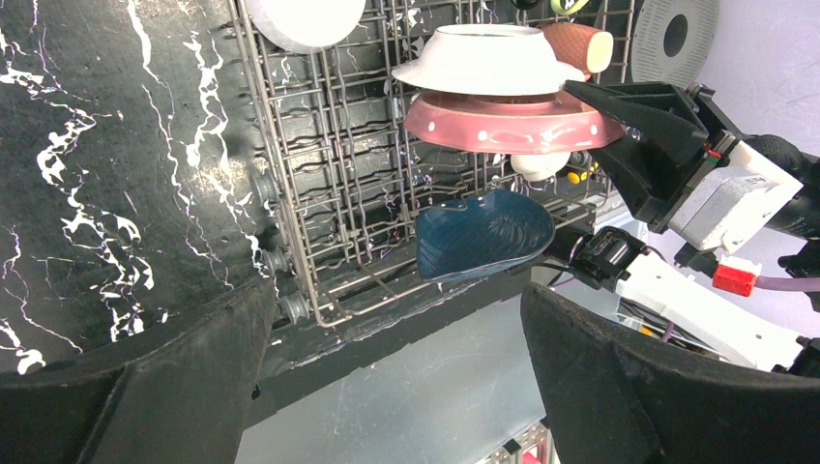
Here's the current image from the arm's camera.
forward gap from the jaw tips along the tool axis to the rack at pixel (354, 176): 26.9 centimeters.
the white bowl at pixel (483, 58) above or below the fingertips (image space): Above.
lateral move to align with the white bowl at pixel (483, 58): 7.0 centimeters right.
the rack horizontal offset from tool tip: 5.1 centimeters left.
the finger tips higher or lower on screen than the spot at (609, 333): Higher.
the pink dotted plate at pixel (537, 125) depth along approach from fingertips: 17.3 centimeters.
